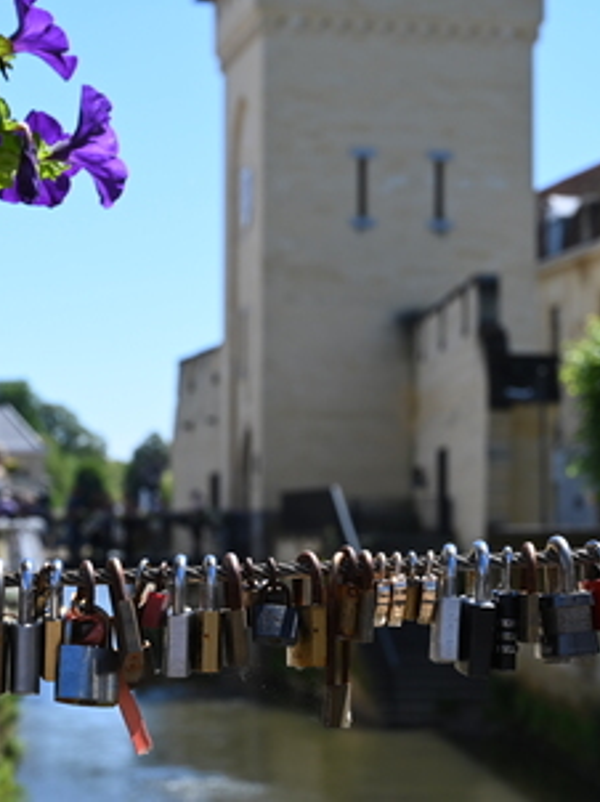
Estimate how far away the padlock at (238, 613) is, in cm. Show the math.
Opposite edges: (234, 553), (238, 673)
Real size ~ 17.0 cm
Size in the image = sqrt((238 - 234)**2 + (673 - 553)**2) = 120 px
Focal length ~ 1960 px
Distance from the camera = focal length * real size / size in the image = 1960 * 17.0 / 120 = 277.7 cm
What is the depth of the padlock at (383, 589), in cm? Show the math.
Opposite edges: (383, 552), (382, 626)
Real size ~ 11.0 cm
Size in the image = sqrt((383 - 382)**2 + (626 - 552)**2) = 74 px
Distance from the camera = focal length * real size / size in the image = 1960 * 11.0 / 74 = 291.4 cm
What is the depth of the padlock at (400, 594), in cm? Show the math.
Opposite edges: (400, 553), (395, 627)
Real size ~ 11.1 cm
Size in the image = sqrt((400 - 395)**2 + (627 - 553)**2) = 74 px
Distance from the camera = focal length * real size / size in the image = 1960 * 11.1 / 74 = 294.0 cm
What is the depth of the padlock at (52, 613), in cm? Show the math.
Opposite edges: (53, 560), (52, 681)
Real size ~ 17.0 cm
Size in the image = sqrt((53 - 52)**2 + (681 - 560)**2) = 121 px
Distance from the camera = focal length * real size / size in the image = 1960 * 17.0 / 121 = 275.4 cm
